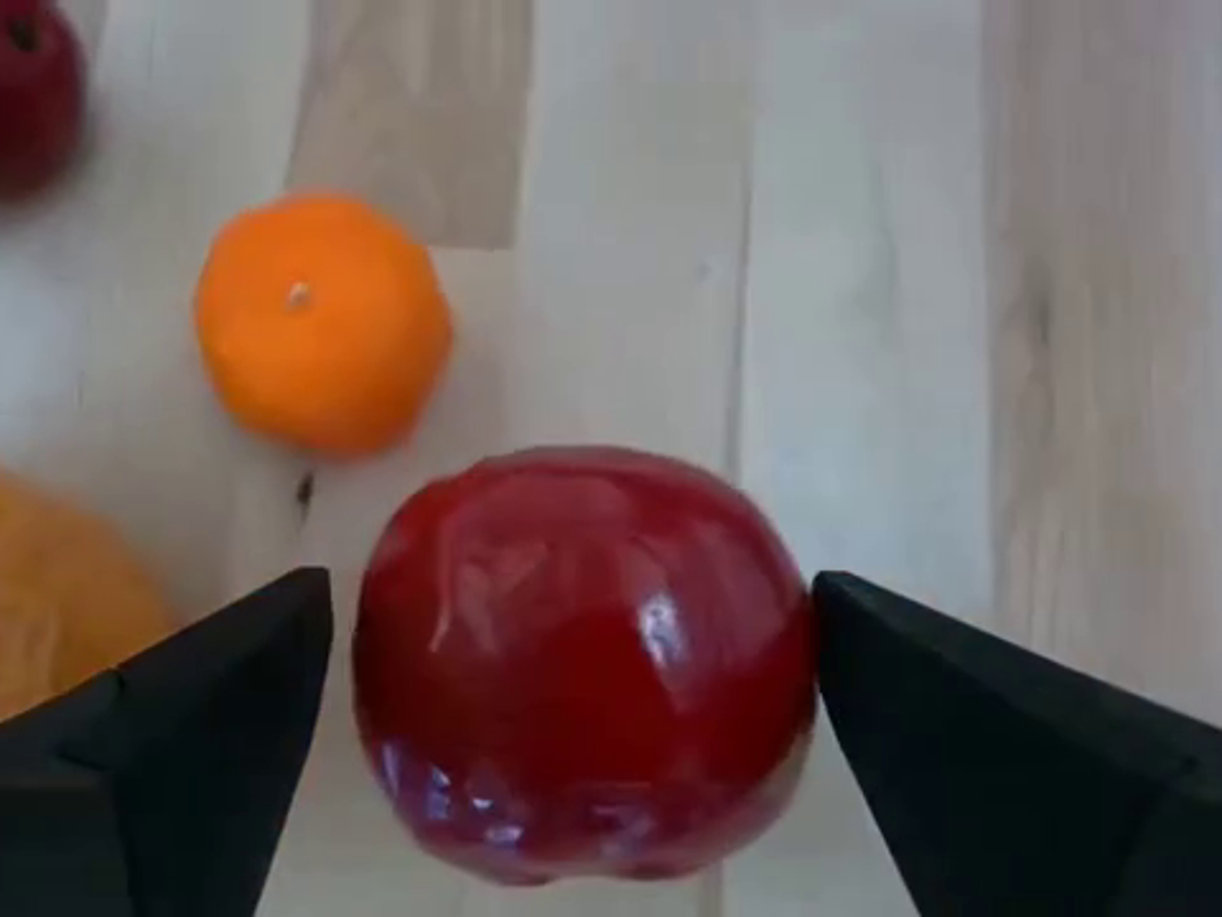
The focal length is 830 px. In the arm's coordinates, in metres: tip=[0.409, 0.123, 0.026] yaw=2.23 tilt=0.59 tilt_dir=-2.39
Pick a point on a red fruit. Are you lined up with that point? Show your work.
Red fruit: pixel (586, 638)
Spot straight below the gripper: (574, 602)
Offset right in the picture ≈ 0.000 m
Offset up in the picture ≈ -0.005 m
Picture right, in the arm's axes = (cos(yaw), sin(yaw)) = (cos(2.23), sin(2.23)) = (-0.612, 0.790)
Picture up, in the arm's axes = (-sin(yaw), cos(yaw)) = (-0.790, -0.612)
Move = offset right × picture right + offset up × picture up = 0.000 × (-0.612, 0.790) + (-0.005) × (-0.790, -0.612) = (0.004, 0.003) m
Target = tip + move = (0.409, 0.123) + (0.004, 0.003) = (0.413, 0.126) m
Distance to move = √(0.004² + 0.003²) = 0.005 m
Lined up (within 0.02 m)? 0.005 < 0.02, so yes
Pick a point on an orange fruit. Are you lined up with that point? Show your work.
Orange fruit: pixel (322, 309)
Spot straight below the gripper: (574, 602)
Offset right in the picture ≈ -0.037 m
Offset up in the picture ≈ 0.042 m
Picture right, in the arm's axes = (cos(yaw), sin(yaw)) = (cos(2.23), sin(2.23)) = (-0.612, 0.790)
Picture up, in the arm's axes = (-sin(yaw), cos(yaw)) = (-0.790, -0.612)
Move = offset right × picture right + offset up × picture up = -0.037 × (-0.612, 0.790) + 0.042 × (-0.790, -0.612) = (-0.011, -0.055) m
Target = tip + move = (0.409, 0.123) + (-0.011, -0.055) = (0.398, 0.068) m
Distance to move = √((-0.011)² + (-0.055)²) = 0.056 m
Lined up (within 0.02 m)? 0.056 ≥ 0.02, so no
